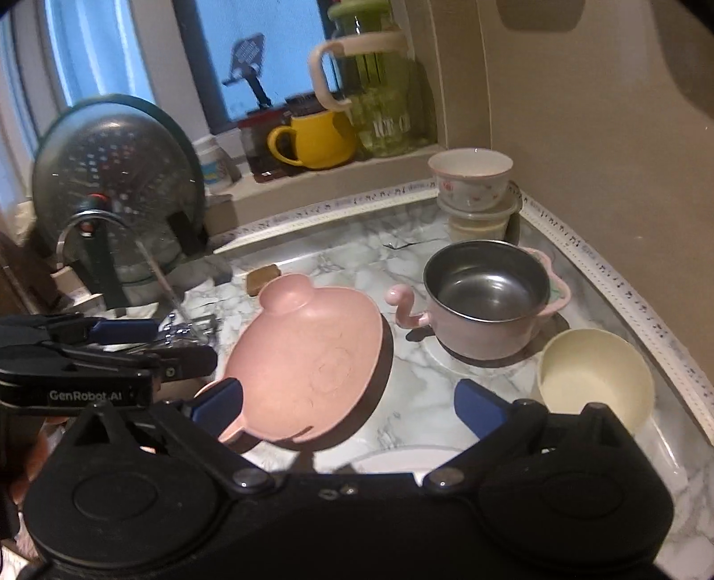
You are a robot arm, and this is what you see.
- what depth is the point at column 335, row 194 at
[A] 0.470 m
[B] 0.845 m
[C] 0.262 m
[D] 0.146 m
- A
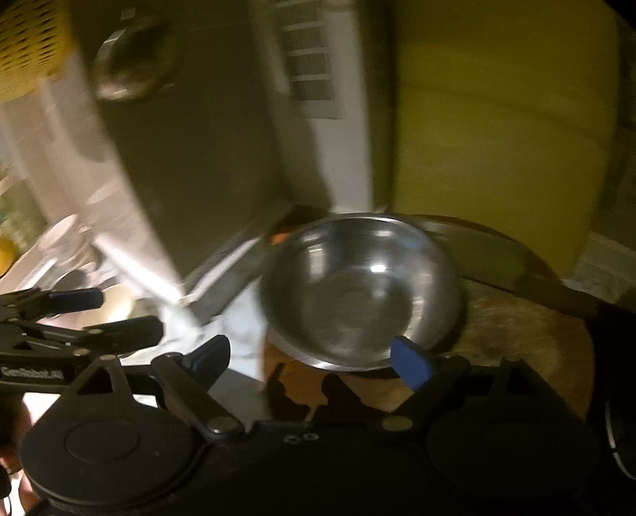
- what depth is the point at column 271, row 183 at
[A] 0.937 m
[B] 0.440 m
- B
